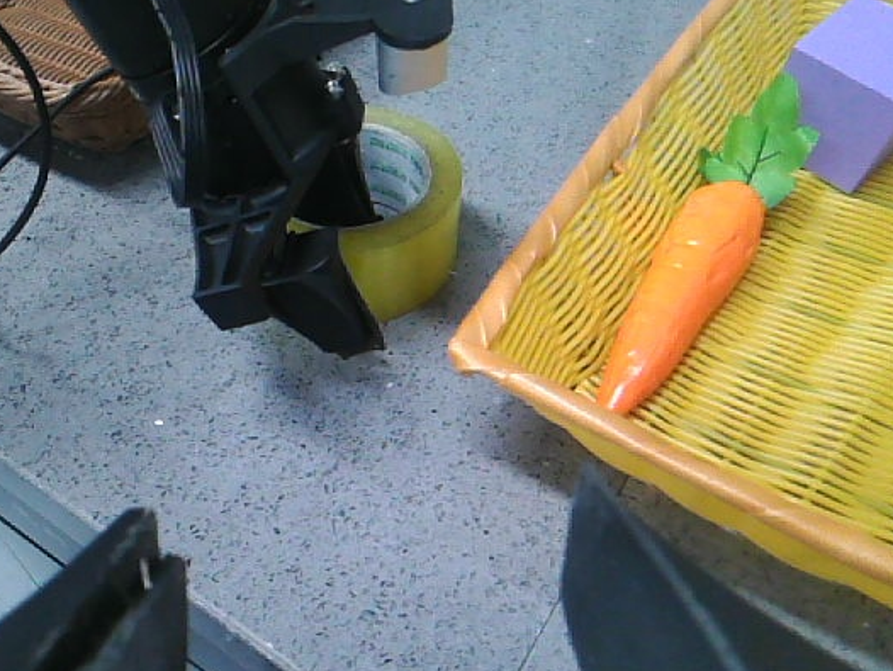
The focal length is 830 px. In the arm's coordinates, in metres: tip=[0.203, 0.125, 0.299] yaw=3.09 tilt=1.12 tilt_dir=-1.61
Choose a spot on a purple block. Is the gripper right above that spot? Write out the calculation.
Purple block: pixel (844, 65)
Going straight down, the gripper lands: below the picture
Error right in the picture ≈ 0.223 m
Error up in the picture ≈ 0.301 m
Picture right, in the arm's axes = (cos(yaw), sin(yaw)) = (cos(3.09), sin(3.09)) = (-0.999, 0.052)
Picture up, in the arm's axes = (-sin(yaw), cos(yaw)) = (-0.052, -0.999)
Move = error right * picture right + error up * picture up = 0.223 * (-0.999, 0.052) + 0.301 * (-0.052, -0.999) = (-0.238, -0.289) m
Goal = tip + move = (0.203, 0.125) + (-0.238, -0.289) = (-0.035, -0.164) m
Distance to move = sqrt((-0.238)^2 + (-0.289)^2) = 0.374 m
Lined up (within 0.02 m)? 0.374 >= 0.02, so no
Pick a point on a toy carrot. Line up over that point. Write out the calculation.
Toy carrot: pixel (708, 243)
Going straight down, the gripper lands: below the picture
Error right in the picture ≈ 0.146 m
Error up in the picture ≈ 0.220 m
Picture right, in the arm's axes = (cos(yaw), sin(yaw)) = (cos(3.09), sin(3.09)) = (-0.999, 0.052)
Picture up, in the arm's axes = (-sin(yaw), cos(yaw)) = (-0.052, -0.999)
Move = error right * picture right + error up * picture up = 0.146 * (-0.999, 0.052) + 0.220 * (-0.052, -0.999) = (-0.157, -0.212) m
Goal = tip + move = (0.203, 0.125) + (-0.157, -0.212) = (0.046, -0.087) m
Distance to move = sqrt((-0.157)^2 + (-0.212)^2) = 0.264 m
Lined up before the move (within 0.02 m)? 0.264 >= 0.02, so no
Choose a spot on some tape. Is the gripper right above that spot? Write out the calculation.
Tape: pixel (399, 259)
Going straight down, the gripper lands: below the picture
Error right in the picture ≈ 0.013 m
Error up in the picture ≈ 0.222 m
Picture right, in the arm's axes = (cos(yaw), sin(yaw)) = (cos(3.09), sin(3.09)) = (-0.999, 0.052)
Picture up, in the arm's axes = (-sin(yaw), cos(yaw)) = (-0.052, -0.999)
Move = error right * picture right + error up * picture up = 0.013 * (-0.999, 0.052) + 0.222 * (-0.052, -0.999) = (-0.025, -0.221) m
Goal = tip + move = (0.203, 0.125) + (-0.025, -0.221) = (0.178, -0.096) m
Distance to move = sqrt((-0.025)^2 + (-0.221)^2) = 0.222 m
Lined up (within 0.02 m)? 0.222 >= 0.02, so no
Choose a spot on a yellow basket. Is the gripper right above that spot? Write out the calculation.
Yellow basket: pixel (769, 434)
Going straight down, the gripper lands: below the picture
Error right in the picture ≈ 0.158 m
Error up in the picture ≈ 0.146 m
Picture right, in the arm's axes = (cos(yaw), sin(yaw)) = (cos(3.09), sin(3.09)) = (-0.999, 0.052)
Picture up, in the arm's axes = (-sin(yaw), cos(yaw)) = (-0.052, -0.999)
Move = error right * picture right + error up * picture up = 0.158 * (-0.999, 0.052) + 0.146 * (-0.052, -0.999) = (-0.165, -0.138) m
Goal = tip + move = (0.203, 0.125) + (-0.165, -0.138) = (0.038, -0.013) m
Distance to move = sqrt((-0.165)^2 + (-0.138)^2) = 0.215 m
Lined up (within 0.02 m)? 0.215 >= 0.02, so no
